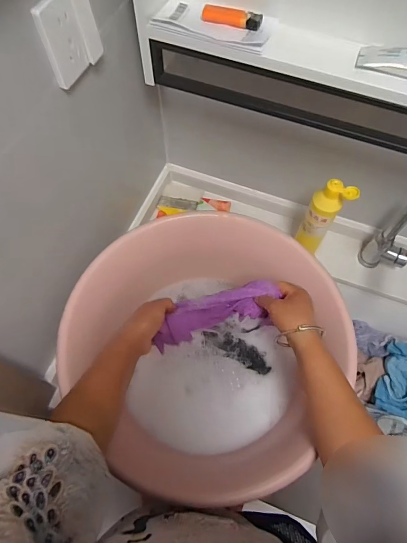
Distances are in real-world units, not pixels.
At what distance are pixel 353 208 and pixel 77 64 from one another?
59.3cm

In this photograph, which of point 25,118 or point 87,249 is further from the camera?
point 87,249

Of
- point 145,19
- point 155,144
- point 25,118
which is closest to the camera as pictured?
point 25,118

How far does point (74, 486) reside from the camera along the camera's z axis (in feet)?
1.124

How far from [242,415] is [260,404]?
3.5 cm

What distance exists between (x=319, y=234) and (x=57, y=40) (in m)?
0.517

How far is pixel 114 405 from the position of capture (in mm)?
431

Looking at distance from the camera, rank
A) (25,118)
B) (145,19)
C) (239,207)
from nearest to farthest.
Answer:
(25,118), (145,19), (239,207)

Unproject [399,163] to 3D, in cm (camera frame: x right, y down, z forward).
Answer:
(37.3, -20.5, 65.9)

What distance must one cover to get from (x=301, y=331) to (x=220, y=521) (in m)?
0.242

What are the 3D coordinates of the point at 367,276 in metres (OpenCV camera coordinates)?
(0.358, 0.011, 0.755)

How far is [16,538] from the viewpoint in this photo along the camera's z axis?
287mm

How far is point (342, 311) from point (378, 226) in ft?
1.037

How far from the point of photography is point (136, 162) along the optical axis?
2.251ft

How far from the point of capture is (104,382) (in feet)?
1.408

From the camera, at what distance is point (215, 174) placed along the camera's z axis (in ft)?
2.789

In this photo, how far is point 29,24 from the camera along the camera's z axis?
1.161 ft

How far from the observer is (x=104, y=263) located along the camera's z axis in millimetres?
565

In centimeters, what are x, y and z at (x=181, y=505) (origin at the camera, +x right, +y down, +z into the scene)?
(-2.9, 30.7, 45.1)

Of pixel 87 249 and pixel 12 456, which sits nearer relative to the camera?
pixel 12 456

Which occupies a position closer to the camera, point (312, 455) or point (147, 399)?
point (312, 455)

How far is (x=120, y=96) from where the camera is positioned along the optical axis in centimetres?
54.3

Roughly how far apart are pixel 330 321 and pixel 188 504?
33.1 cm
